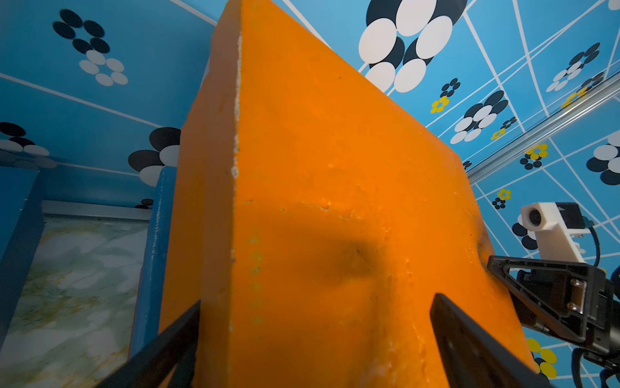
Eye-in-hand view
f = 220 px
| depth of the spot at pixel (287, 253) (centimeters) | 8.1 |
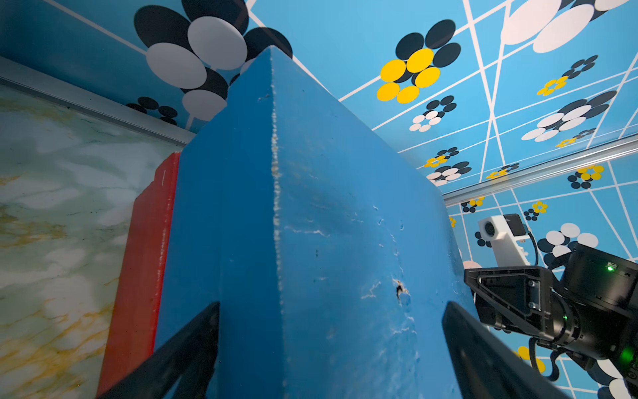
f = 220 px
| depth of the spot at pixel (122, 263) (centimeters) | 21.5 |
